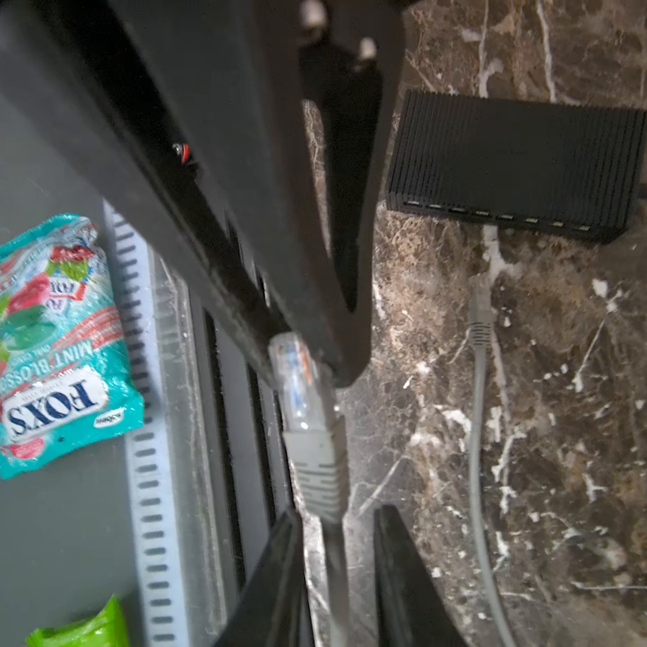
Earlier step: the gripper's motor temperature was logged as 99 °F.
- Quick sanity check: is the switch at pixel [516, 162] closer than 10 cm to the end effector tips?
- nope
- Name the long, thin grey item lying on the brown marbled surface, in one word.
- Cable
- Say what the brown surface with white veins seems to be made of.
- It seems to be made of marble or a similar stone.
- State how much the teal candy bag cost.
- The photo can't show what the candy bag cost.
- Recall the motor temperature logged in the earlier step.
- 99 °F
